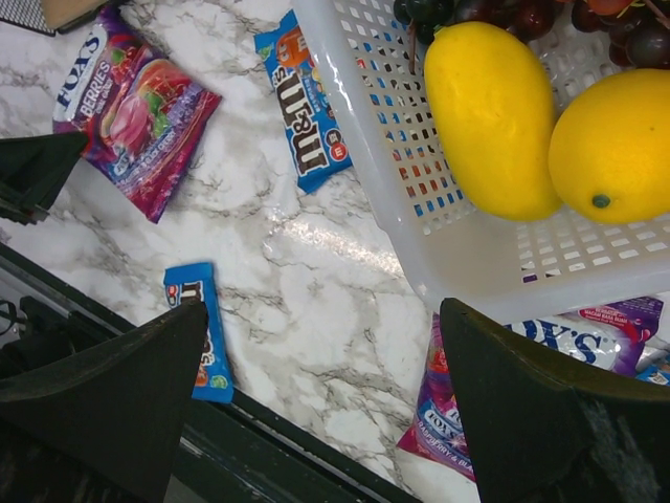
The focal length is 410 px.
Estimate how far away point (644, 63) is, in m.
0.191
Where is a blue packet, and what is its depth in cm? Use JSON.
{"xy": [319, 152], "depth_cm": 31.0}
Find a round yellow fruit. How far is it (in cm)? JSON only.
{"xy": [610, 140], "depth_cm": 17.1}
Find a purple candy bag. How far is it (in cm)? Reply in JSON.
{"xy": [142, 112], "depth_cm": 36.6}
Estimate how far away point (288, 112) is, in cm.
31.7
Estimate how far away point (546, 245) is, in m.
0.220
